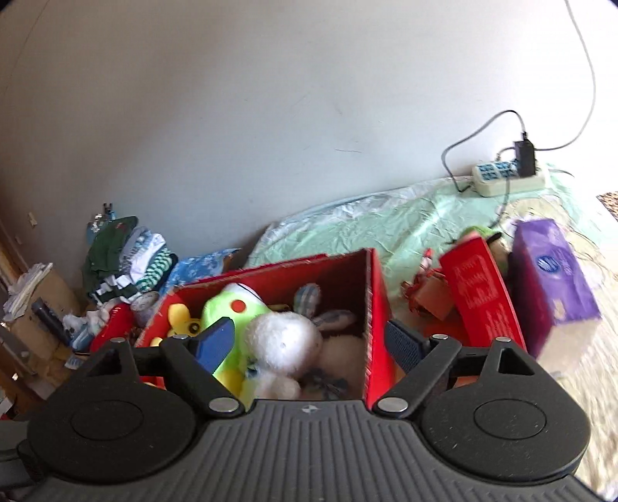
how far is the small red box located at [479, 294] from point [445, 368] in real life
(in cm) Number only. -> 16.1
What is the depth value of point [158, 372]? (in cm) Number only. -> 8.2
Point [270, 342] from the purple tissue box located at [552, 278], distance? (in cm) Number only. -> 26.1
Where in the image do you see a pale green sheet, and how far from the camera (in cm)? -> [386, 220], 55.9 centimetres
